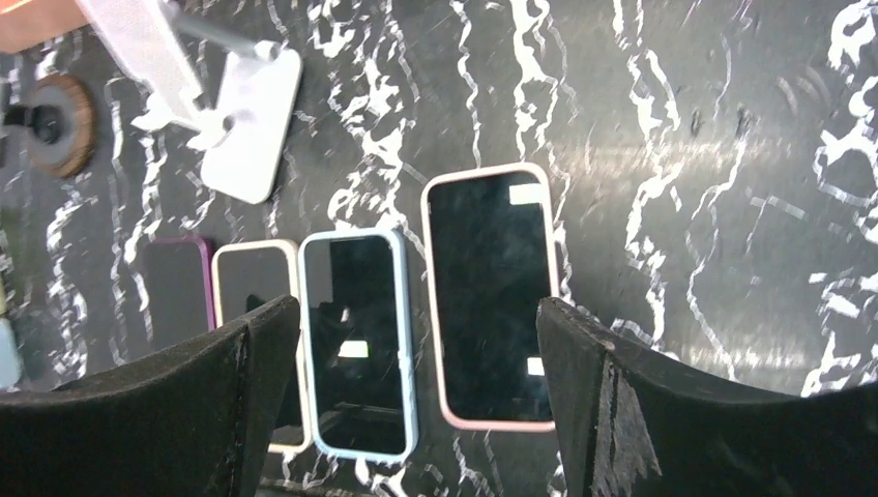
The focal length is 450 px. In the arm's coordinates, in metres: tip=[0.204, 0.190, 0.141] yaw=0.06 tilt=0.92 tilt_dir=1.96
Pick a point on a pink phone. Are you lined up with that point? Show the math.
Pink phone: at (175, 256)
Going straight down, the gripper lands at: (504, 278)
Offset right in the image ≈ -0.264 m
Offset up in the image ≈ 0.011 m
Image right, in the arm's axes = (cos(yaw), sin(yaw)) = (cos(0.06), sin(0.06)) = (0.998, 0.060)
Image up, in the arm's axes = (-sin(yaw), cos(yaw)) = (-0.060, 0.998)
Move = offset right × image right + offset up × image up = -0.264 × (0.998, 0.060) + 0.011 × (-0.060, 0.998) = (-0.264, -0.005) m
Target = tip + move = (0.204, 0.190) + (-0.264, -0.005) = (-0.060, 0.185) m
Distance to move = √((-0.264)² + (-0.005)²) = 0.264 m
Lined up (within 0.02 m)? 0.264 ≥ 0.02, so no
